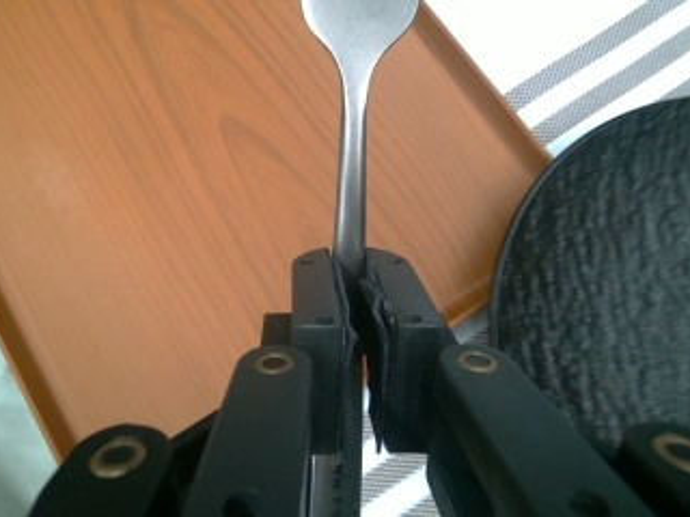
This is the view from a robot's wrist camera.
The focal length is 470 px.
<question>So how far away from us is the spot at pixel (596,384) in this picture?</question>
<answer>Close to 20.9cm.</answer>
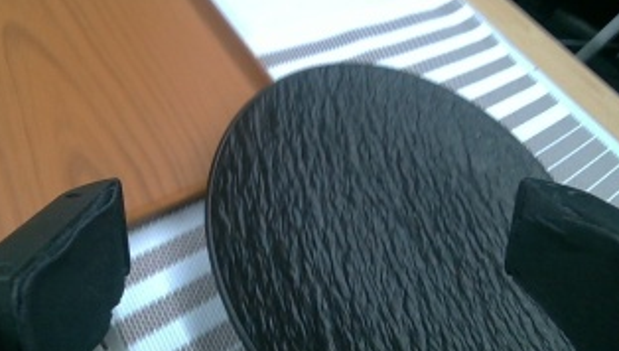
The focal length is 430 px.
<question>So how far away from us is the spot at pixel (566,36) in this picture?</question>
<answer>Close to 166.1cm.</answer>
